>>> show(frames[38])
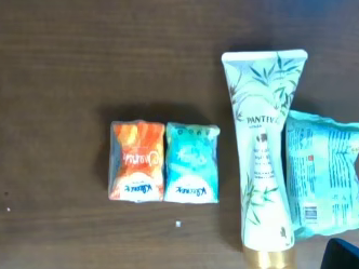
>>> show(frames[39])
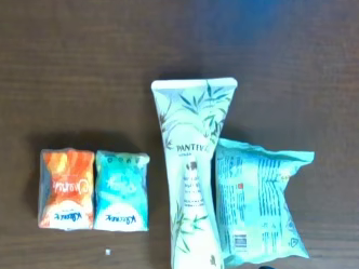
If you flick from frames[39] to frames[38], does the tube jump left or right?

right

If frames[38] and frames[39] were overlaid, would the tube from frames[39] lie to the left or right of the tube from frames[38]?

left

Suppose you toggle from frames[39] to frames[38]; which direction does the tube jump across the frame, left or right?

right

